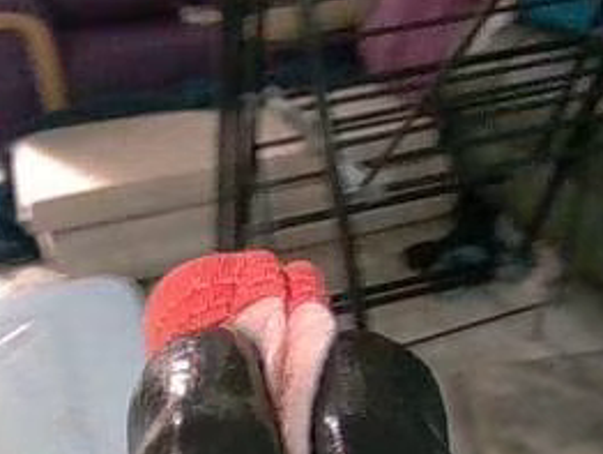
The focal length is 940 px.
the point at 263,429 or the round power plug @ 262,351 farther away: not found
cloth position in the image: 240,300
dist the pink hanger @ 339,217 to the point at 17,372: pink hanger not visible
